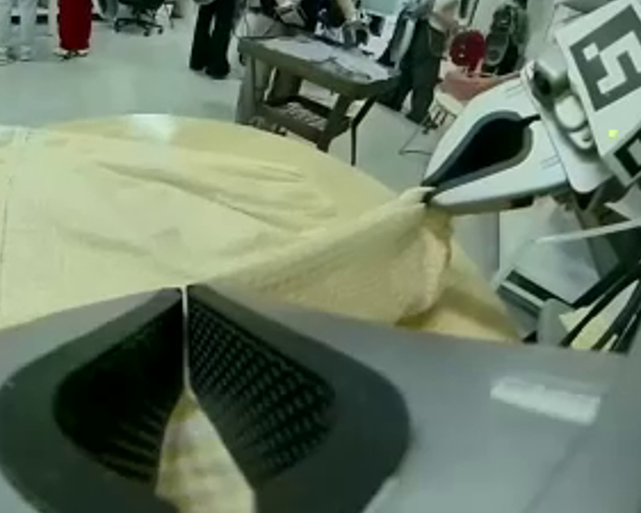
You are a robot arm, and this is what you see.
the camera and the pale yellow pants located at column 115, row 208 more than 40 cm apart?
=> No
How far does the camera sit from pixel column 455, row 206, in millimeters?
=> 274 mm
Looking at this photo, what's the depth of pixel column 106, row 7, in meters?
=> 1.892 m
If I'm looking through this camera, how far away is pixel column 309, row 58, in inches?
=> 52.0 in
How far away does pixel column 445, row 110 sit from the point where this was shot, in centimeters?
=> 231.9 cm
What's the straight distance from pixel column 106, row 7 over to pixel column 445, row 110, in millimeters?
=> 2771 mm
